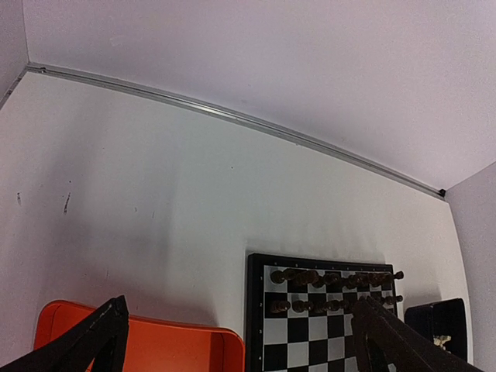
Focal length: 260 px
Measure the sideways offset of the board at x=288, y=341 from the jaws. Use centimetres. A rough figure will do. Return JSON. Use signs: + is right. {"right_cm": 6}
Does the pawn at x=277, y=306 lie on the left-hand or right-hand side of the gripper? Return JSON. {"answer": "right"}
What forward advance puts the fingertips level with the pawn at x=277, y=306 (centimetres)? A rough figure will do. Return JSON. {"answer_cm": 13}
